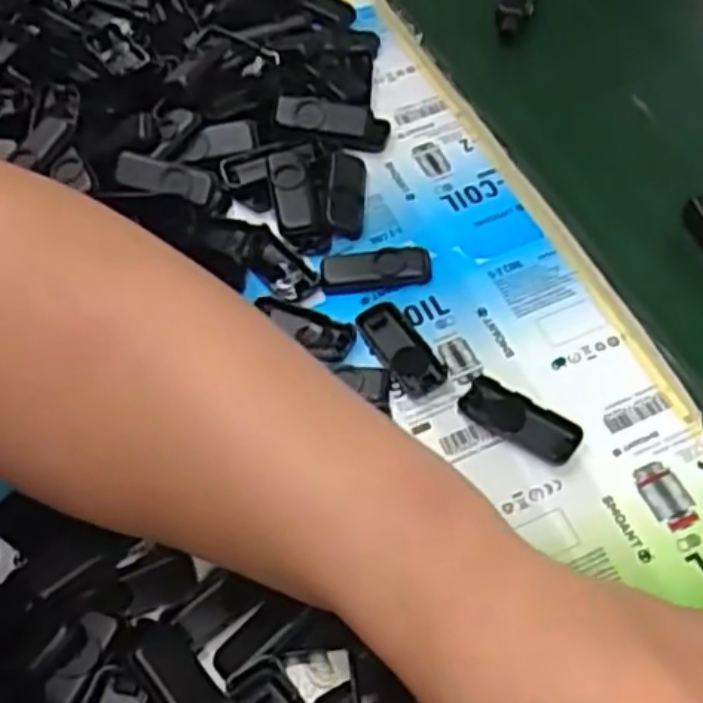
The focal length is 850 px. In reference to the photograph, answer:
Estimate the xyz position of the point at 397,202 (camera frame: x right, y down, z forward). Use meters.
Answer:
(0.022, -0.066, 0.388)

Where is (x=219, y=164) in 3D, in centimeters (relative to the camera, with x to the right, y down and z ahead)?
(-5.7, -8.2, 39.4)

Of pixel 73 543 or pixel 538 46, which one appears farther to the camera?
pixel 538 46

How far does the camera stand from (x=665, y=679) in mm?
187

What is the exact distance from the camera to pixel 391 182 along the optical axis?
0.39 meters

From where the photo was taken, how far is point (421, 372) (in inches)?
12.80

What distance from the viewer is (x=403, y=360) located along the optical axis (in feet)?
1.09

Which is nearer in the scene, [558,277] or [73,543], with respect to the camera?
[73,543]

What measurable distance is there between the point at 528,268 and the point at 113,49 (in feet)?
0.74

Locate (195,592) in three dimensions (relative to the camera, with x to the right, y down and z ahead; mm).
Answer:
(-52, 81, 282)

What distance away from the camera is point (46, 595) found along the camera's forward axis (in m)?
0.28

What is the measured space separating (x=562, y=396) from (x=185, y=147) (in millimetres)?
203

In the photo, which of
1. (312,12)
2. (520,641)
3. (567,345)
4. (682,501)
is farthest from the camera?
(312,12)

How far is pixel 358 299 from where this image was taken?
0.35 metres

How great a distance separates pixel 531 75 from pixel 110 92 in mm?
215

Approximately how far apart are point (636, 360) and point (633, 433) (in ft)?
0.11

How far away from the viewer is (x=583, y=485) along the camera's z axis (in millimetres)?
292

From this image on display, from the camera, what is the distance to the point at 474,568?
0.675 feet

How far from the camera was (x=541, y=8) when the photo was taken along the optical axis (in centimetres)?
47.6

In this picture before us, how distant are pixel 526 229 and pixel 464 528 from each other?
0.19 metres

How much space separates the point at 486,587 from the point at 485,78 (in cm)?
33.6

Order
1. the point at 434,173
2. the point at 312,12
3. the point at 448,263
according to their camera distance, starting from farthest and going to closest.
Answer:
the point at 312,12, the point at 434,173, the point at 448,263

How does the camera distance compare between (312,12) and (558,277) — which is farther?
(312,12)
